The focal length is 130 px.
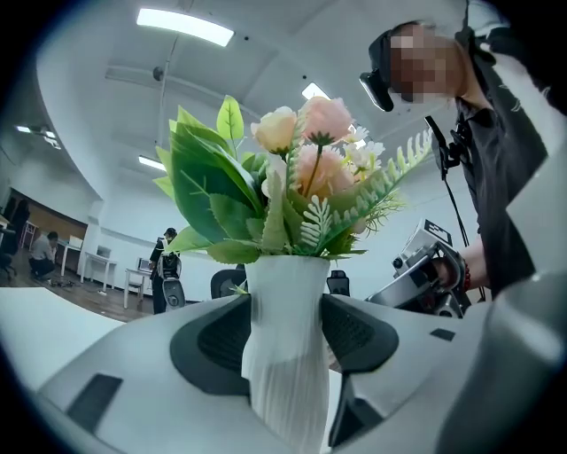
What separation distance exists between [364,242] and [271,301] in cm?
307.4

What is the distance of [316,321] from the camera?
80 mm

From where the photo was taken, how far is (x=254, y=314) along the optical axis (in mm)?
83

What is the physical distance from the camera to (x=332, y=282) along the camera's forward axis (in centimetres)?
244.2

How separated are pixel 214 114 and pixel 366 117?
2703 mm

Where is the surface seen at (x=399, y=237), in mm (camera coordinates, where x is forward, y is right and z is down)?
(2146, 2209, 184)

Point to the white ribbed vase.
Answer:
(285, 373)

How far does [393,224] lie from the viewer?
2.271m

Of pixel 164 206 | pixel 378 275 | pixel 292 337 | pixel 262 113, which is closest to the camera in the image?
pixel 292 337

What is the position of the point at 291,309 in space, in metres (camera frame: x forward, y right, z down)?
(0.077, 0.004, 0.051)

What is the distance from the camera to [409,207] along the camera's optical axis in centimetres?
209.5

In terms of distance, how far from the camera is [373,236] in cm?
251.6

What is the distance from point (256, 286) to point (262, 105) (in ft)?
8.886

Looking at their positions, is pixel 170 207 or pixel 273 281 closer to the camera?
pixel 273 281

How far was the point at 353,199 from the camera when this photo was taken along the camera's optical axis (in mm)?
82

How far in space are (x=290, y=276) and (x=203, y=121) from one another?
3076 millimetres

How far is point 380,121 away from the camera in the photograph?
179.7cm

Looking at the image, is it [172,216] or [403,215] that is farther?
[172,216]
